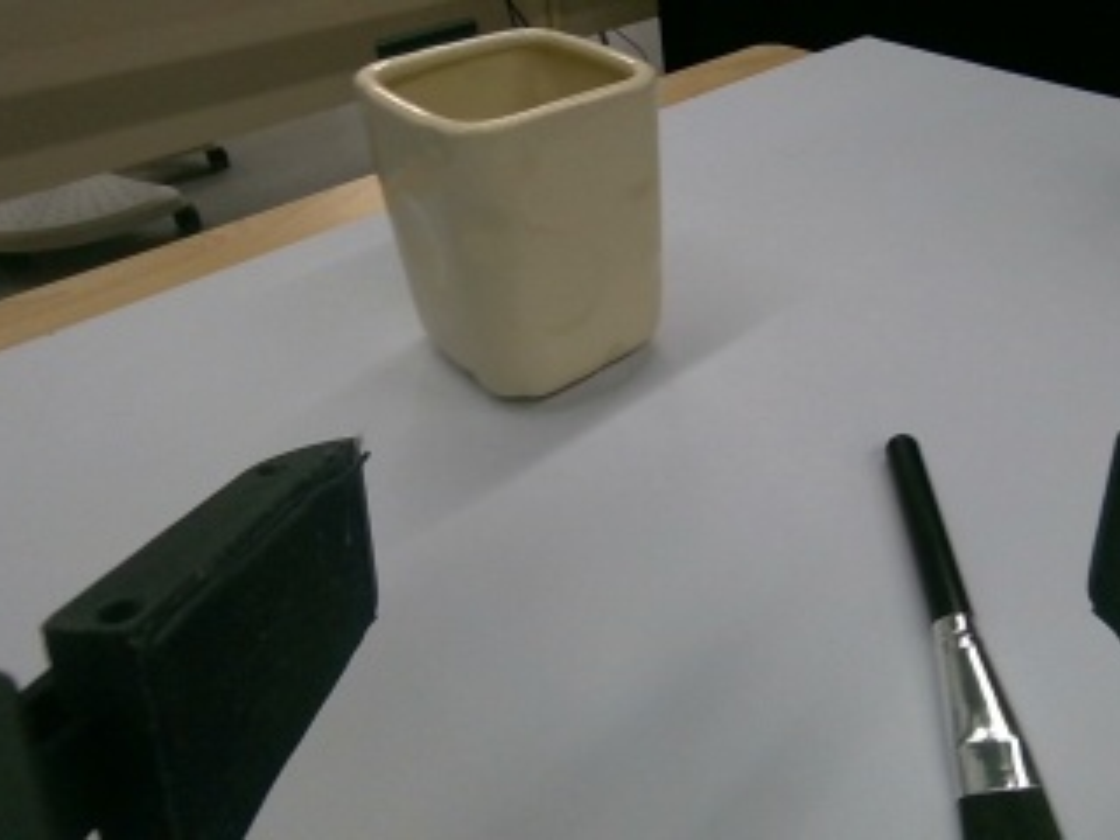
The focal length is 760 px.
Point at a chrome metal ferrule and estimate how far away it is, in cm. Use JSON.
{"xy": [992, 764], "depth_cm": 18.2}
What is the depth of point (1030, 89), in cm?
53.1
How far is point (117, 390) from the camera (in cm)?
30.4
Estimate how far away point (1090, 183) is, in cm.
41.5
